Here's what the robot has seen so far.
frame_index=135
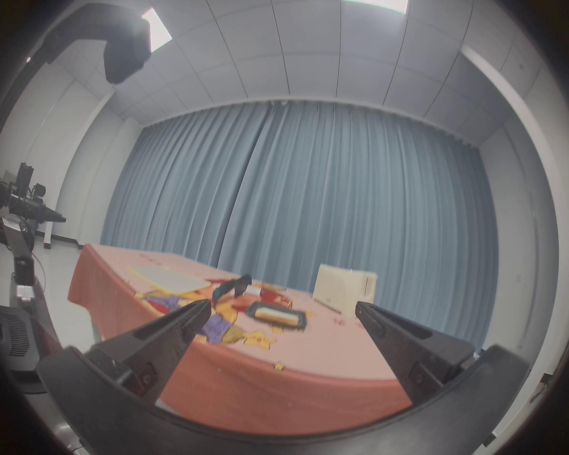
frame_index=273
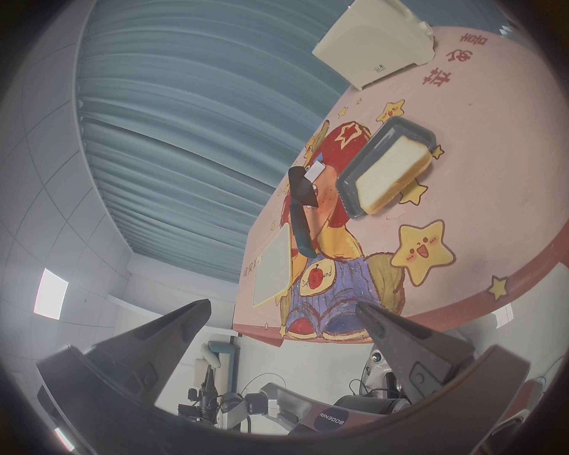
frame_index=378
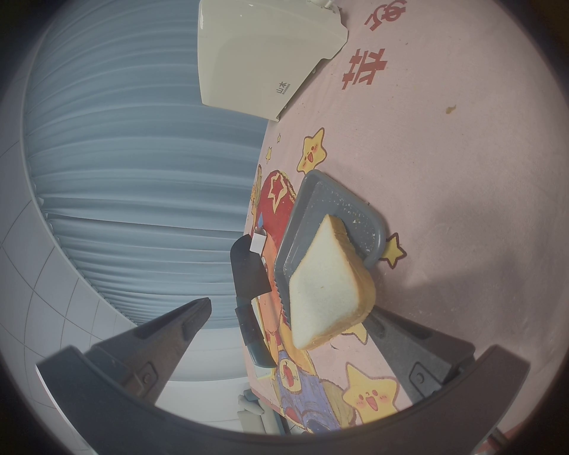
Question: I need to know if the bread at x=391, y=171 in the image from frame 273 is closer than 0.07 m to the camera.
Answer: No.

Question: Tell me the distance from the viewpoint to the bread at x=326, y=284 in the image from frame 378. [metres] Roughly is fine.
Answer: 0.1

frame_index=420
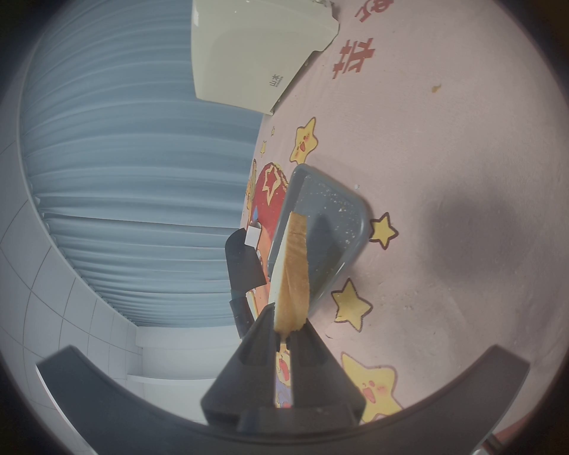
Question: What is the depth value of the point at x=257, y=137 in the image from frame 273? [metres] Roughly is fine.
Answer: 1.0

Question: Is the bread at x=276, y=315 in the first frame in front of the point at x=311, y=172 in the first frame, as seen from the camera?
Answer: Yes.

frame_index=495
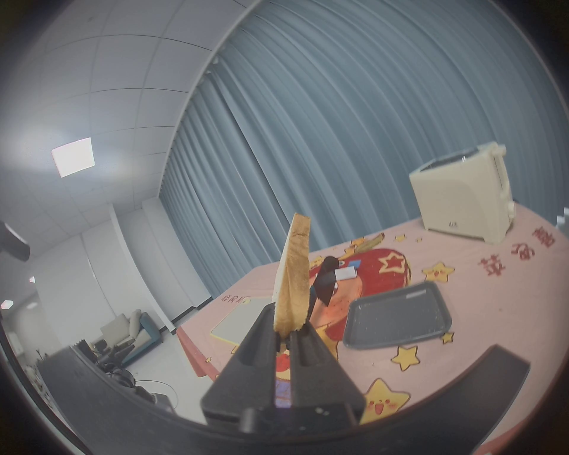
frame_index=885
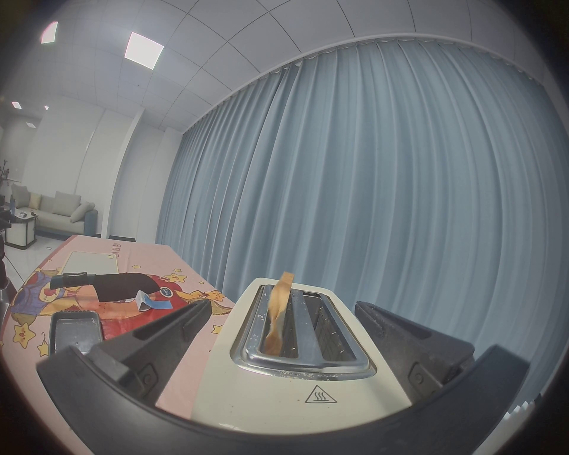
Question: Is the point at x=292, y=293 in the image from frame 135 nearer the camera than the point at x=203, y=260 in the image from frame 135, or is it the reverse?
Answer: point at x=292, y=293 in the image from frame 135

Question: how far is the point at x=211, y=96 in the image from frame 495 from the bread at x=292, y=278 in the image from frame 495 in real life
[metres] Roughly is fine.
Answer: 2.0

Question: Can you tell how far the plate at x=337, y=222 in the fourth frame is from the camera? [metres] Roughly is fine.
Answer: 0.1

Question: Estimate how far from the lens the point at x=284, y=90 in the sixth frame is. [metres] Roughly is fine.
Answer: 1.2

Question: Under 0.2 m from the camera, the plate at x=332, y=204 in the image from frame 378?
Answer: Yes.

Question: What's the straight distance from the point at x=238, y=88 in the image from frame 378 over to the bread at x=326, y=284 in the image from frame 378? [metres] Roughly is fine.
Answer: 0.3

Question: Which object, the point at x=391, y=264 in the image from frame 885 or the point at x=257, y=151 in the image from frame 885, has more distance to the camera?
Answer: point at x=257, y=151 in the image from frame 885

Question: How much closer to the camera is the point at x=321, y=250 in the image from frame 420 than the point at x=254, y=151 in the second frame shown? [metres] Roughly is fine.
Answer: 0.9

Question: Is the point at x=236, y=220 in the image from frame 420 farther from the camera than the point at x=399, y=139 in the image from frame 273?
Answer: Yes.

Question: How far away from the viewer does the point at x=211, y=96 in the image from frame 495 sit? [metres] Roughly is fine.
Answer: 1.2

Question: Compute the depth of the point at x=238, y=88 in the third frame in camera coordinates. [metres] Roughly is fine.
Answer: 0.2

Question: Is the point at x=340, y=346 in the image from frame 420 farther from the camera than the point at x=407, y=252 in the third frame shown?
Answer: Yes.

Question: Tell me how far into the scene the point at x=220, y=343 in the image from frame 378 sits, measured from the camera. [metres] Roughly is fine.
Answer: 2.8

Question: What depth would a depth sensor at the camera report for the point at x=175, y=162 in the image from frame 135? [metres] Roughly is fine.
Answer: 1.8

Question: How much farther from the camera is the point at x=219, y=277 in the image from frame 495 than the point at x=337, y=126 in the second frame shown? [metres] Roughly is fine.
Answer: 2.2

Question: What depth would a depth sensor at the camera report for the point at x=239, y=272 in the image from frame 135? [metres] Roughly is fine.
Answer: 1.3

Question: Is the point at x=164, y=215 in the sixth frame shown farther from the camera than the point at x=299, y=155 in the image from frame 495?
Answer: Yes.

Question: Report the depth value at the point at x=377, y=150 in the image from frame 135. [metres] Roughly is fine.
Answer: 1.3

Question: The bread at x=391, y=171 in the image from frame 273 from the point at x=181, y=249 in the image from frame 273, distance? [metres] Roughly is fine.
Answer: 2.9

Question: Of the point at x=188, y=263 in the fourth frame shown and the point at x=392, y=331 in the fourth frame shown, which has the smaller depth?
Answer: point at x=392, y=331 in the fourth frame shown

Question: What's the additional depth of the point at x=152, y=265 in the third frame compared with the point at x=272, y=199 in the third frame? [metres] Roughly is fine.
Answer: 0.9

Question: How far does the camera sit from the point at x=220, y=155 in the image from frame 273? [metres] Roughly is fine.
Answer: 1.0

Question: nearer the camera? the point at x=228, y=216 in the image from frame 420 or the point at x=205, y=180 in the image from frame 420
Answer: point at x=205, y=180 in the image from frame 420

